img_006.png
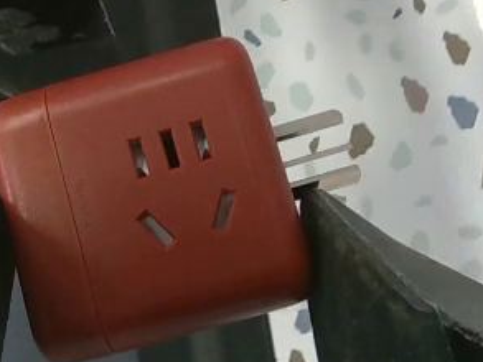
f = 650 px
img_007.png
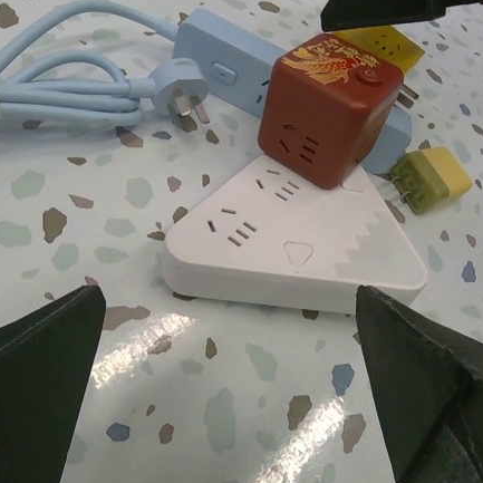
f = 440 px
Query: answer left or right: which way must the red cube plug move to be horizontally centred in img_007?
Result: left
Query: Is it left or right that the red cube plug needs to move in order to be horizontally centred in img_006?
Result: right
